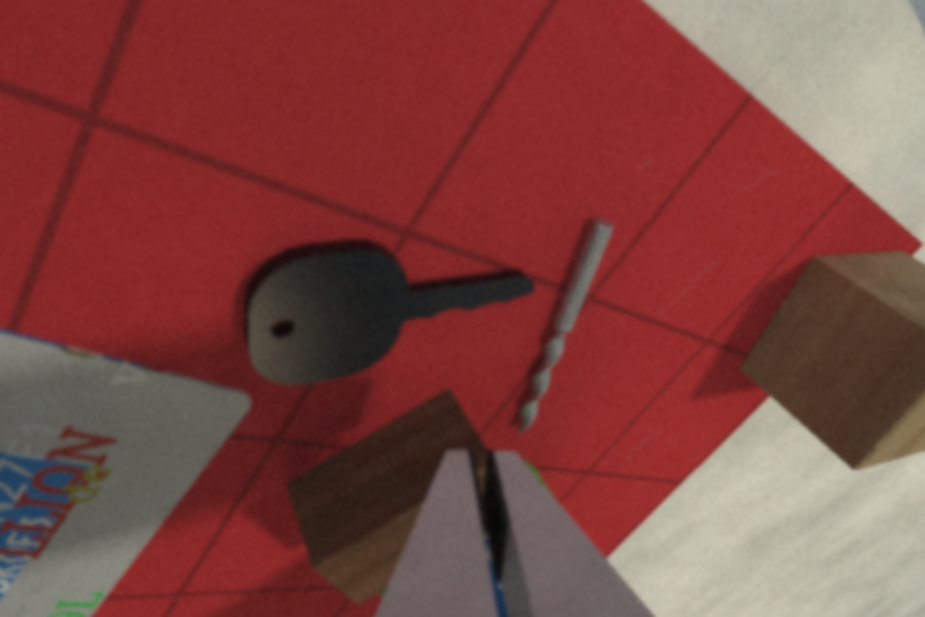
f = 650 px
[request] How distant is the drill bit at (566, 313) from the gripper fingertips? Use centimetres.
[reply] Distance is 4.1 cm.
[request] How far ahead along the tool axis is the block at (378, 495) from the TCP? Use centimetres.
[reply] Close to 1.2 cm.
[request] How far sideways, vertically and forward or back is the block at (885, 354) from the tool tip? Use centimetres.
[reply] The fingertips need to go 9.8 cm to the right, 0.1 cm up and 4.0 cm forward.
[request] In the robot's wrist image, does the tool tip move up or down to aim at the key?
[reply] Direction: up.
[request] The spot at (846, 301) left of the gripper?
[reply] No
